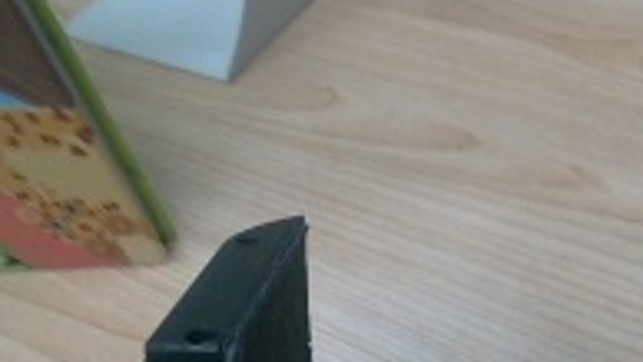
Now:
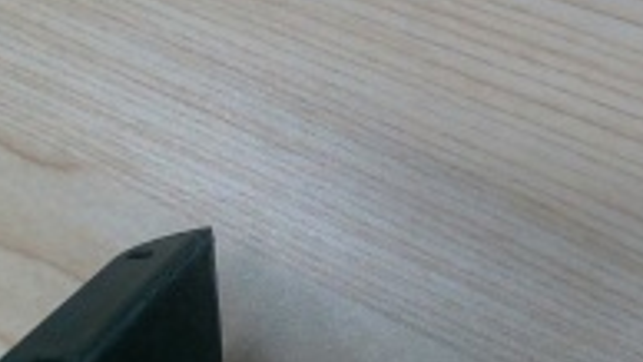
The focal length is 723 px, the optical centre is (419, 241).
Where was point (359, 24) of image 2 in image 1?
[482, 284]
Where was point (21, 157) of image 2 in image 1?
out of view
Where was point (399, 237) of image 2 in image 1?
out of view
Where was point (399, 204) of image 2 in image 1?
out of view
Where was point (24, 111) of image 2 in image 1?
hidden
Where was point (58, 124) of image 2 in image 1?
out of view
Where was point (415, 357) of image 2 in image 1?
out of view
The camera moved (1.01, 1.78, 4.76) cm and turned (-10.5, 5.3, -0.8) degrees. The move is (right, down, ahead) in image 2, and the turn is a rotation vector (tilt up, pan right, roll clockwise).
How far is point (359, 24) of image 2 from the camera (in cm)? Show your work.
In image 1: (482, 284)
Lens distortion: small
Corrected for the turn = (482, 284) rotated by (10.5, -5.3, 0.8) degrees = (415, 151)
Disparity in y = 151 - 24 = 127 px
Pixels from centre = 151 - 241 = -90 px
Depth = (focal length * move down - pixels from centre * move ahead) / disparity = (723 * 1.78 - (-90) * 4.76) / 127 = (1286.94 - (-428.4)) / 127 = 1715.34 / 127 = 13.5 cm
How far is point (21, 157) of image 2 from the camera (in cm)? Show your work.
In image 1: out of view, so can't triangulate
Depth by eye ≈ 12.2 cm
